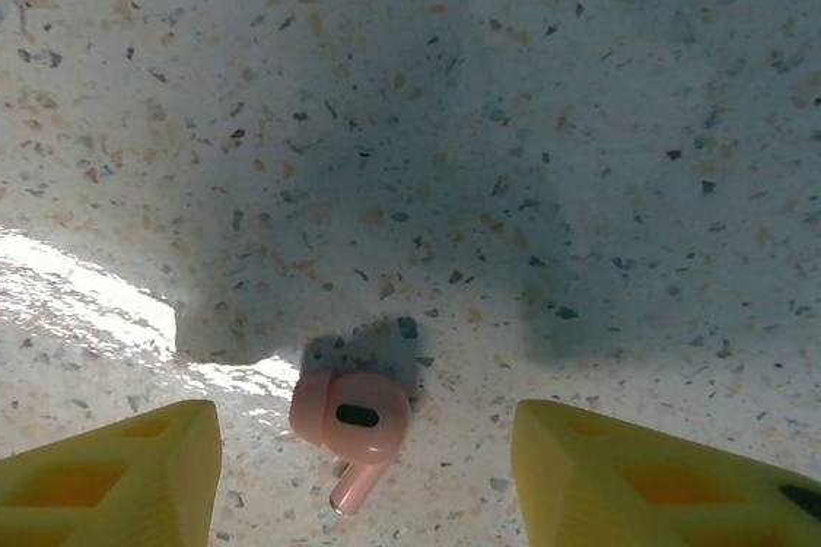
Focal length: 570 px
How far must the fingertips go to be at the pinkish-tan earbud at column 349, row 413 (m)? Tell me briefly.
The distance from the fingertips to the pinkish-tan earbud at column 349, row 413 is 0.003 meters.
